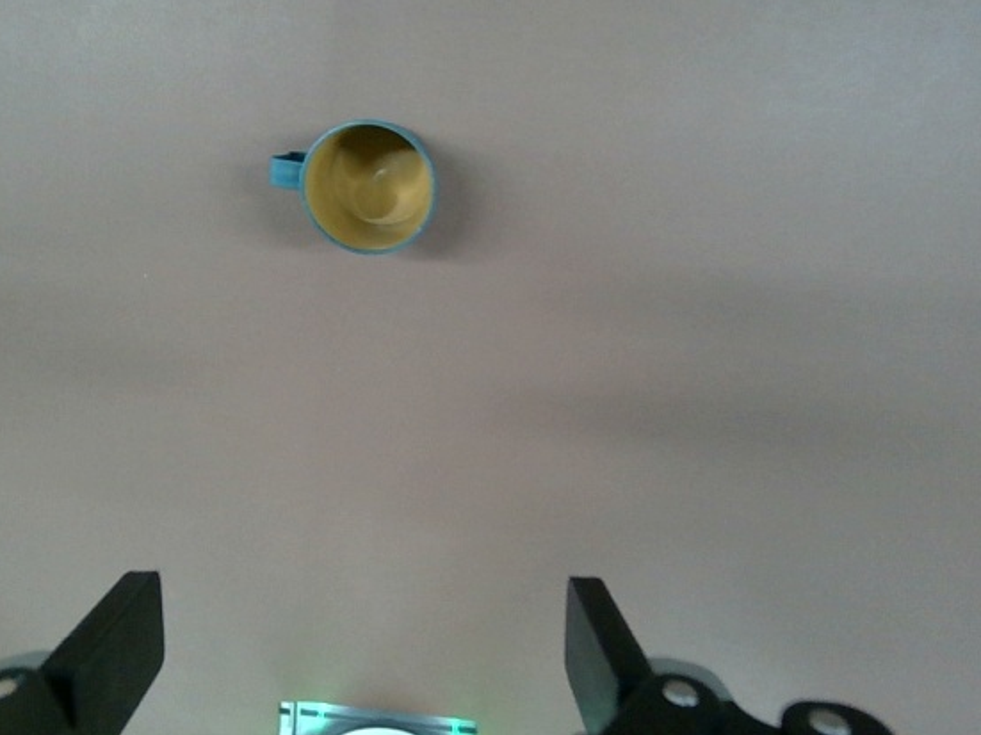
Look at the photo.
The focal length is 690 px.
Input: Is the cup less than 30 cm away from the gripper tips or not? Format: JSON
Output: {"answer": false}
